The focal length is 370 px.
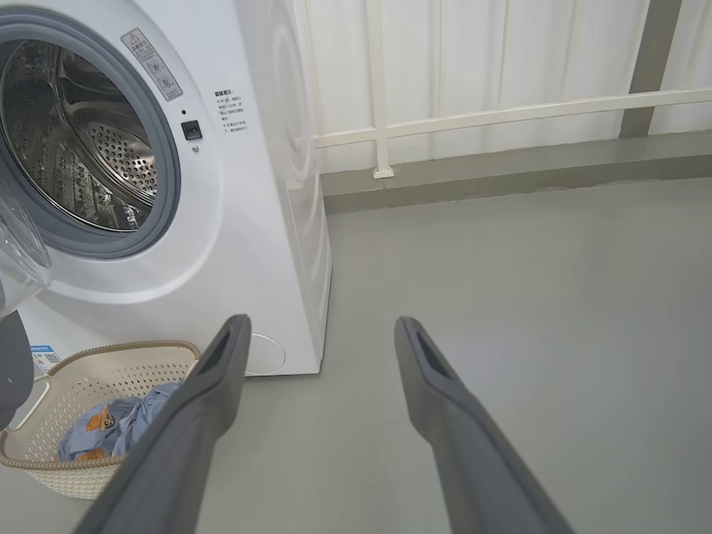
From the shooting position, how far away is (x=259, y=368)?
2.091ft

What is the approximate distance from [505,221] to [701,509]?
2.420ft

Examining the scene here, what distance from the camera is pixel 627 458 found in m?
0.499

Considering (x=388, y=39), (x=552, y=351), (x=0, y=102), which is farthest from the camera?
(x=388, y=39)

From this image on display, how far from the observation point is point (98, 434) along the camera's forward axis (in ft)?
1.657

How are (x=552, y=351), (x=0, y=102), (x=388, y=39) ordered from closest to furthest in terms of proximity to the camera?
(x=0, y=102), (x=552, y=351), (x=388, y=39)

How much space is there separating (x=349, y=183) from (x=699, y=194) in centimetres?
95.9

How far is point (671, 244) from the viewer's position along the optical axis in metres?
0.877

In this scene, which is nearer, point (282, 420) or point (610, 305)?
point (282, 420)

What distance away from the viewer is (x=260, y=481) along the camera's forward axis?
512 mm

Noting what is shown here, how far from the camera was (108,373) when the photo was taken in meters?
0.615

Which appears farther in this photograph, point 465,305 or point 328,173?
point 328,173

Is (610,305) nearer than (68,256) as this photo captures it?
No

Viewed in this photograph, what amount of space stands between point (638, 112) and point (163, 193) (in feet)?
4.713

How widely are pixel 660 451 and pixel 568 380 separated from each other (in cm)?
13.6

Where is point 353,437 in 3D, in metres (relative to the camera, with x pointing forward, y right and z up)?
(0.560, -0.004, -0.256)

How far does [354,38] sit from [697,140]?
3.528 ft

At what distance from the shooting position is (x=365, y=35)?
1.068m

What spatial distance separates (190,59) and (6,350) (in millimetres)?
364

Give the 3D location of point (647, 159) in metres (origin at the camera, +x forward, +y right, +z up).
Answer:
(1.131, 0.832, 0.308)

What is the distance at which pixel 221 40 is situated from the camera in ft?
1.199

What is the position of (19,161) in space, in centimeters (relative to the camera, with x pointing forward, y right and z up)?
(48.3, -50.0, 15.9)

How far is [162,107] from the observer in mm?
418
